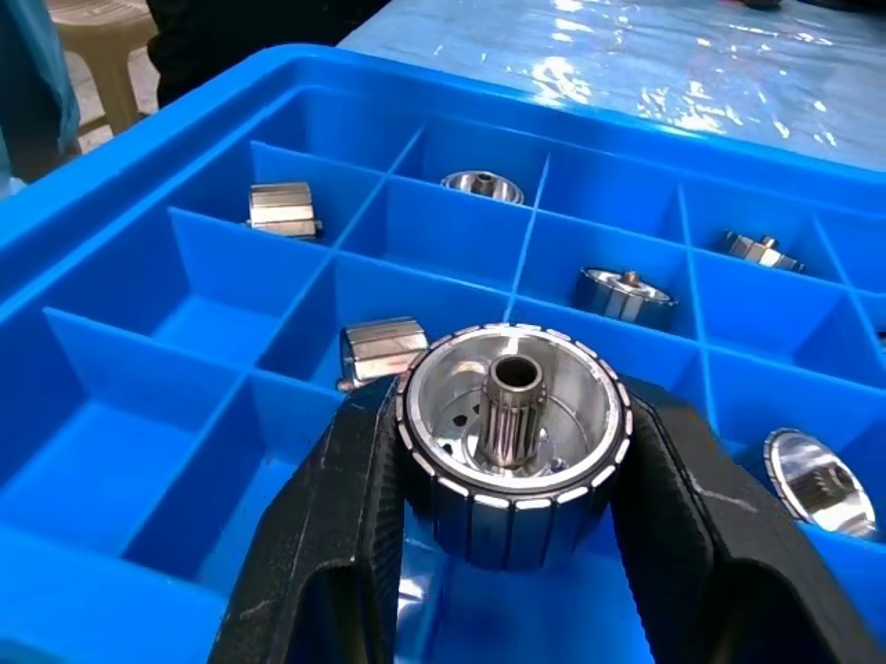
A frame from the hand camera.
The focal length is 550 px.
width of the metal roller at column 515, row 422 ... 31 mm
